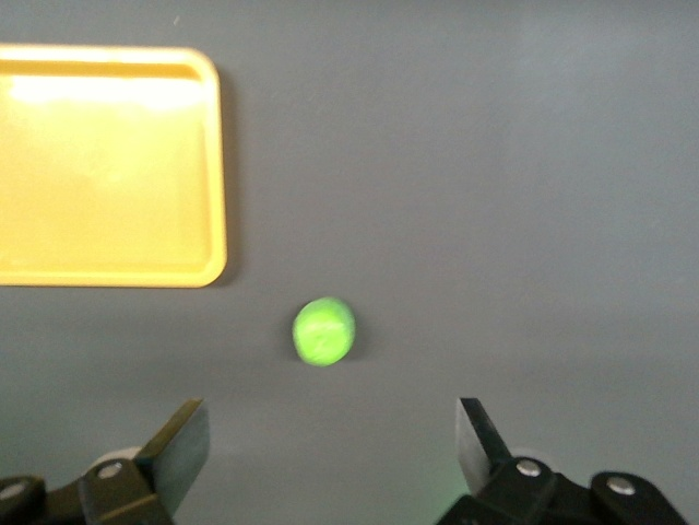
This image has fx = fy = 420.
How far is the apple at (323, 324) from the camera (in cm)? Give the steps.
Physical size ≈ 8.3 cm
Opposite edges: (323, 298), (323, 366)
Apparent size = 366 - 298 = 68 px
Distance = focal length · physical size / apparent size = 420 · 8.3 / 68 = 51.3 cm
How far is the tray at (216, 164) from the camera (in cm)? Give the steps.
Physical size ≈ 27.2 cm
Opposite edges: (113, 47), (113, 286)
Apparent size = 286 - 47 = 239 px
Distance = focal length · physical size / apparent size = 420 · 27.2 / 239 = 47.8 cm
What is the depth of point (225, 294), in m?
0.539
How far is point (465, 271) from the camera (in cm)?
53.9
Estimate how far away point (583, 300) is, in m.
0.550
